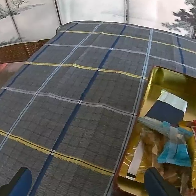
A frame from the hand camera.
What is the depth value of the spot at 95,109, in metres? About 0.276 m
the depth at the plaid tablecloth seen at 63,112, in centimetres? About 27.7 cm
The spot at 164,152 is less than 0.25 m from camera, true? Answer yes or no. Yes
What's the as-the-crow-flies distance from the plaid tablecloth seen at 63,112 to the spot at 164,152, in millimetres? About 188 mm
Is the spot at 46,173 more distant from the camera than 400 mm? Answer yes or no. No
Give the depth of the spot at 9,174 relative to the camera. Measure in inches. About 7.7 in
